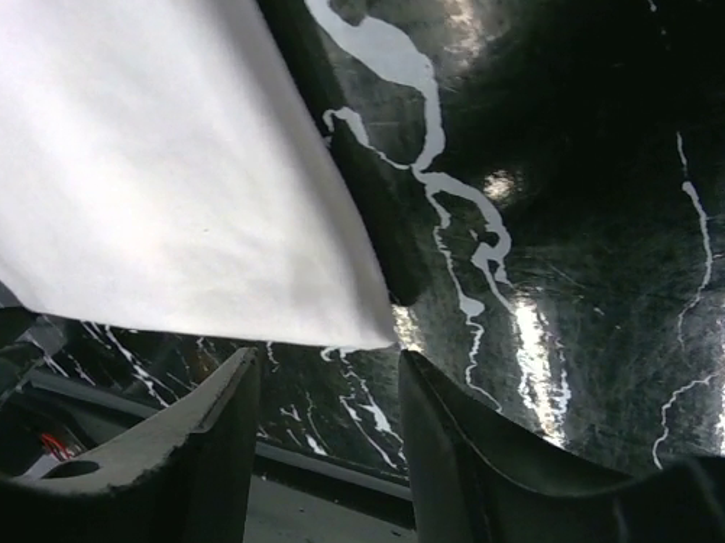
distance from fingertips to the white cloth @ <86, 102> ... 0.102 metres
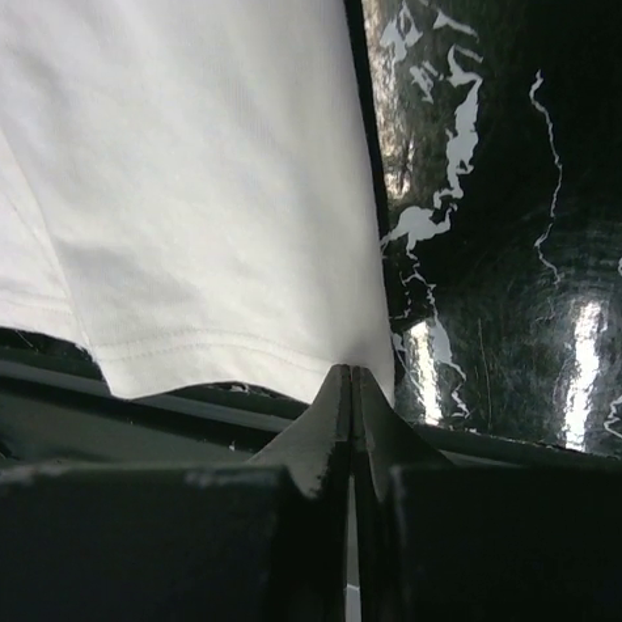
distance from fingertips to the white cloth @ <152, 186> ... 0.076 metres
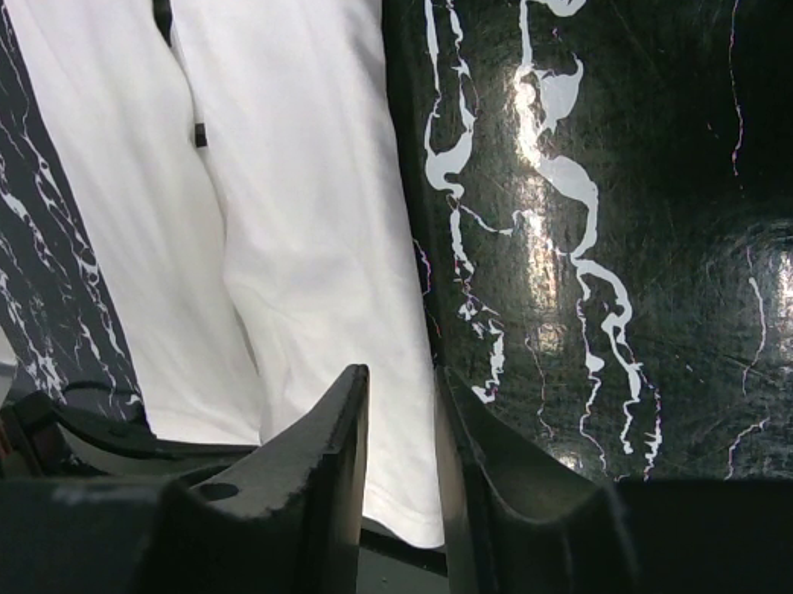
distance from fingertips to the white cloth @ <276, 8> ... 0.159 metres
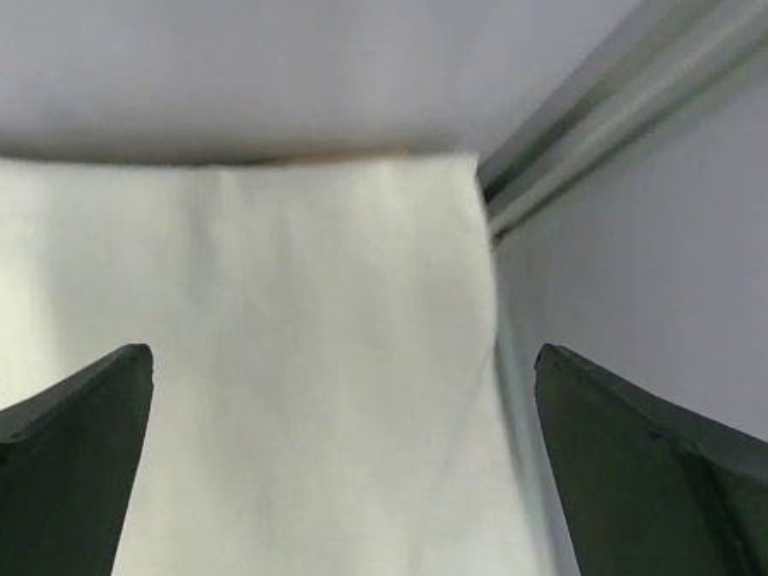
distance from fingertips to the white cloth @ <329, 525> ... 0.131 metres
